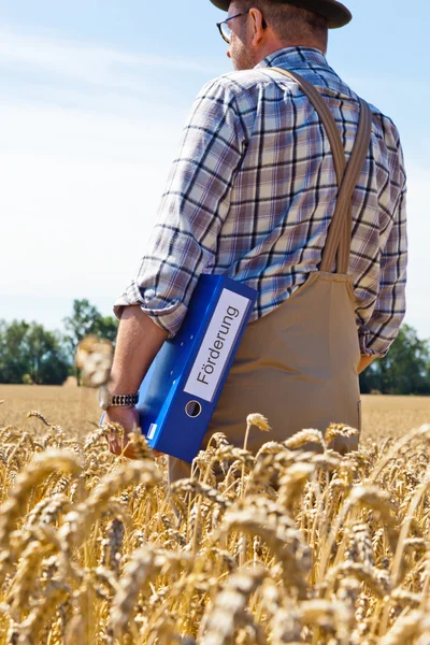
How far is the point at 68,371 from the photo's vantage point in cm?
7006

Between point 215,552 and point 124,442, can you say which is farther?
point 124,442

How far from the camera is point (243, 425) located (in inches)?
119

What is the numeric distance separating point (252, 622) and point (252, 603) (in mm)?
983

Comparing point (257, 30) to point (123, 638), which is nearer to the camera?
point (123, 638)

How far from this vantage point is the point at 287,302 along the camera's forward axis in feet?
9.85

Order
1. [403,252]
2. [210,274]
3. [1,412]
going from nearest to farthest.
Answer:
1. [210,274]
2. [403,252]
3. [1,412]

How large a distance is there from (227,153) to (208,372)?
2.45 feet

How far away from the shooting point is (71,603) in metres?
1.50

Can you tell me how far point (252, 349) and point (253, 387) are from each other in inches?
5.1

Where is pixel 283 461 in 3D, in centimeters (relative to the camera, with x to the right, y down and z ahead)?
(12, 25, 159)

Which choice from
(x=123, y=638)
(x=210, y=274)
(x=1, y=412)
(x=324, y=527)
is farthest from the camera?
(x=1, y=412)

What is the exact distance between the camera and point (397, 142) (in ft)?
11.5

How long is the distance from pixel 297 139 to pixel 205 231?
46cm

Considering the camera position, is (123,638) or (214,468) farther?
(214,468)

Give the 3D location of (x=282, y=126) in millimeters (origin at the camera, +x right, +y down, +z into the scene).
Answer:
(232, -676, 3002)

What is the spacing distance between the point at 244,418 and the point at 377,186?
1011 millimetres

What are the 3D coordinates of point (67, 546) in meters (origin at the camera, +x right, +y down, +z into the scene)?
(-0.20, 0.31, 1.20)

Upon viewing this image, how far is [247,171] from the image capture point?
9.89ft

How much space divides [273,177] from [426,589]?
177 centimetres

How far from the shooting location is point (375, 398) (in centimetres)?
4509

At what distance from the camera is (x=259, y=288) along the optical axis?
2961 mm

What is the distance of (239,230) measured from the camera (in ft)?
9.93
